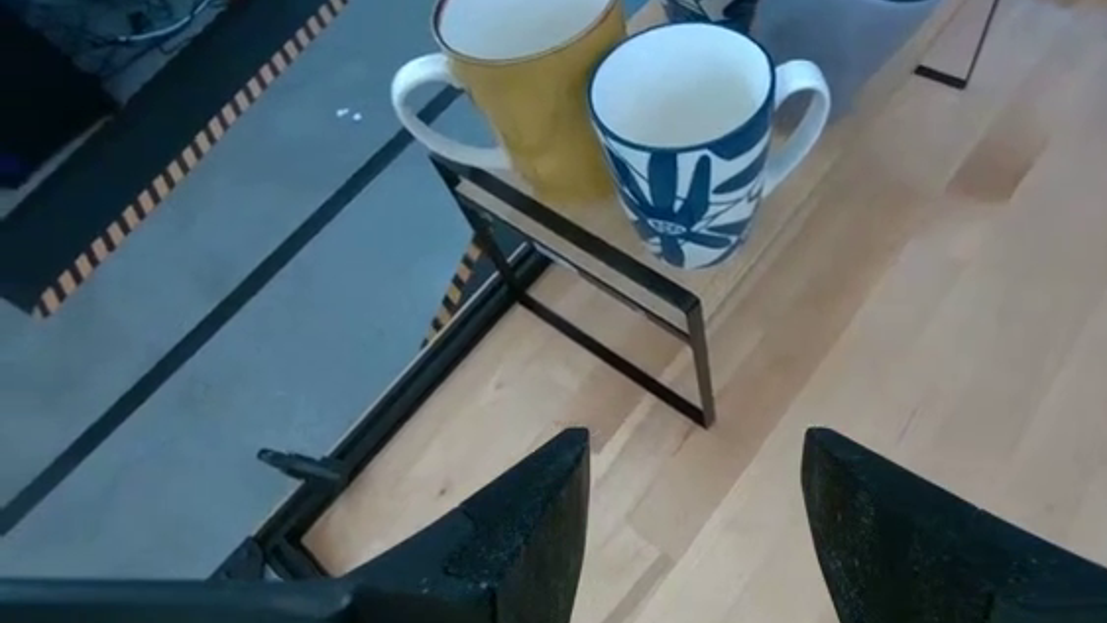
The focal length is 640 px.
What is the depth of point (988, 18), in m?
0.612
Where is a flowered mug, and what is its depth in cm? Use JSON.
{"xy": [689, 87], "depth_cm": 28.6}
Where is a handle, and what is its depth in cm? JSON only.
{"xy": [425, 69], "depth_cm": 32.7}
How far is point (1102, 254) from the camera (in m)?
0.488
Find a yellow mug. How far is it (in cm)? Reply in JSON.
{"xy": [525, 32], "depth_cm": 31.5}
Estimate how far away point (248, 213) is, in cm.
181.0
